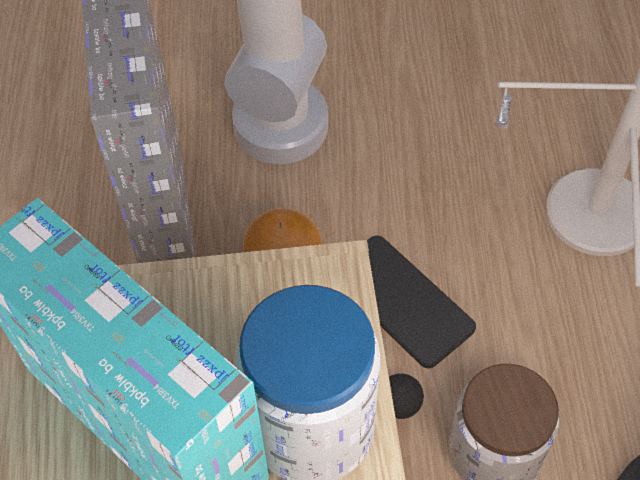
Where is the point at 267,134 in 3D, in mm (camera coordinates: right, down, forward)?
(-58, -117, 1092)

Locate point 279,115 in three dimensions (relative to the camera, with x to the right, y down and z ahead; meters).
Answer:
(-0.043, -0.132, 1.046)

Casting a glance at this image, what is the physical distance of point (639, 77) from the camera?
2.894ft

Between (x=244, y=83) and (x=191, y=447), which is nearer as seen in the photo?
(x=191, y=447)

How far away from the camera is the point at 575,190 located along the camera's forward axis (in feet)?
3.514

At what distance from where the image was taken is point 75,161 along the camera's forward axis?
44.08 inches

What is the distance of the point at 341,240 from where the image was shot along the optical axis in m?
1.057

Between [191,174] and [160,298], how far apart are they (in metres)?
0.361

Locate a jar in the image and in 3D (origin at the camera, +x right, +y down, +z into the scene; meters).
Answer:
[312, 380], at (-0.004, 0.083, 0.582)

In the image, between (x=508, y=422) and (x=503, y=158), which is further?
(x=503, y=158)

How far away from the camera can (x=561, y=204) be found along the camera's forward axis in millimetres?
1061

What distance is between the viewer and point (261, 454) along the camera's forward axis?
644 mm

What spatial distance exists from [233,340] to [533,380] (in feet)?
0.899

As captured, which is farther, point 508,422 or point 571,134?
point 571,134

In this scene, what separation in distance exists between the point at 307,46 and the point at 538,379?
0.420 meters

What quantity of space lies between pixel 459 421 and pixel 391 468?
0.176 meters

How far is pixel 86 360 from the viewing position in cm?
56.3

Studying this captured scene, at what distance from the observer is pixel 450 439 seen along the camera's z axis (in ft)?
2.974
